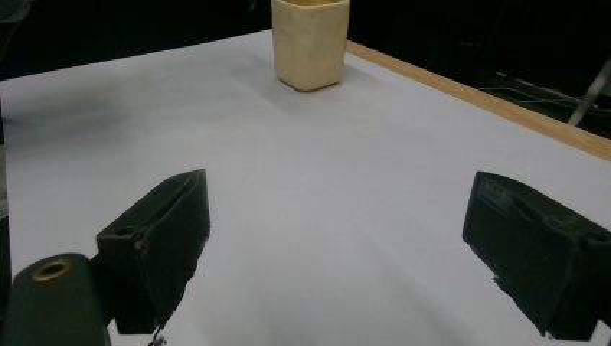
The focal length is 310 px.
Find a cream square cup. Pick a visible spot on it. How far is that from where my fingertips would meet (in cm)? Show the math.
Where the fingertips would meet: pixel (329, 191), depth ≈ 11.2 cm
Cream square cup: pixel (310, 42), depth ≈ 38.8 cm
Ahead = object depth - fingertip depth = 38.8 - 11.2 = 27.6 cm
Right of the fingertips ≈ -0.2 cm
Down from the fingertips ≈ -16.8 cm
Straight-line distance = √(ahead² + right² + down²) = √(27.6² + (-0.2)² + (-16.8)²) = 32.3 cm
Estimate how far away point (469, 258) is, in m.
0.231
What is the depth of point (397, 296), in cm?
20.9
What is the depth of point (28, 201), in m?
0.274
